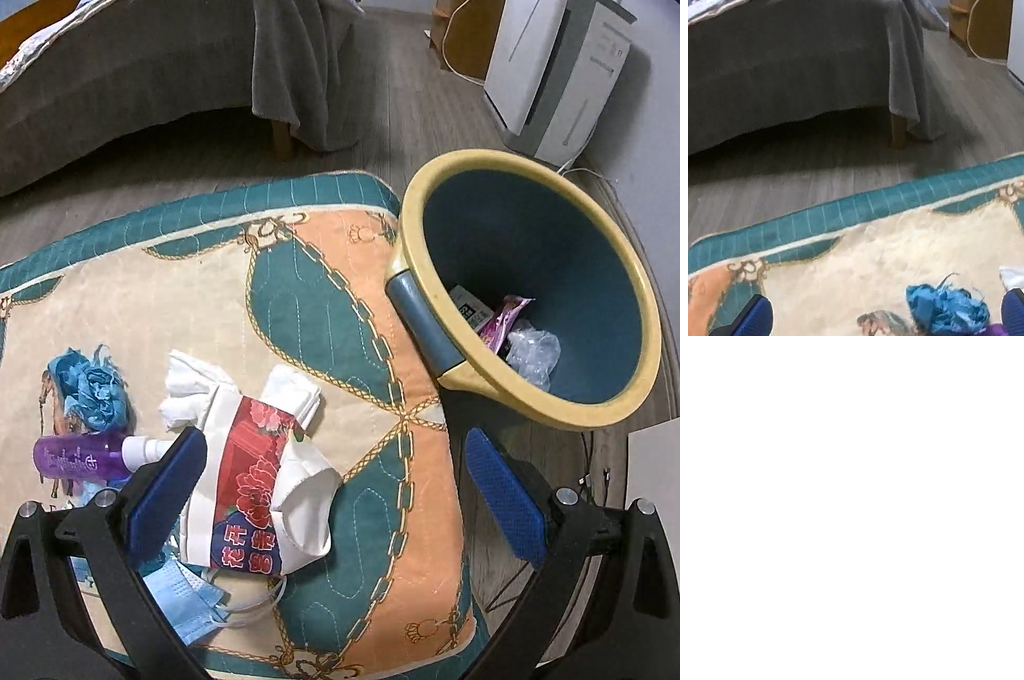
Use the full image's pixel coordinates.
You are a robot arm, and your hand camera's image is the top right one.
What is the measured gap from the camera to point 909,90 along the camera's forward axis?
639mm

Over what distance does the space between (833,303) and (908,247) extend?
0.098 m

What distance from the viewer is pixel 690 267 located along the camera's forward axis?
30.1 cm

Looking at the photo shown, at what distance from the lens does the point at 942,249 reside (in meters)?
0.281

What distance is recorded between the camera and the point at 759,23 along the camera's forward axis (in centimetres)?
62.0

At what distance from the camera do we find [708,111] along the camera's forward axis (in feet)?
2.443

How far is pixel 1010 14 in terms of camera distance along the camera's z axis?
122.9cm

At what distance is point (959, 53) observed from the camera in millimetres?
1516

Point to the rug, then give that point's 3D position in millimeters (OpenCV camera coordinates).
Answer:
[804, 294], at (-54, 124, 264)

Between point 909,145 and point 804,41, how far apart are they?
0.416 metres

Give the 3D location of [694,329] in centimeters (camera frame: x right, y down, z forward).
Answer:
(-18.2, 16.2, 23.6)

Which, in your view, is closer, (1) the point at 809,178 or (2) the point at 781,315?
(2) the point at 781,315

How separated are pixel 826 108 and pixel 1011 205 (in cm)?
54.3

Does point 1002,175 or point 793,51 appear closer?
point 1002,175

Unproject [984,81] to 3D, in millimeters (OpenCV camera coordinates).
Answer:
(562, -412, 1166)

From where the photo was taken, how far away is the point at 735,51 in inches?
25.79

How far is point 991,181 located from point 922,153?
459mm
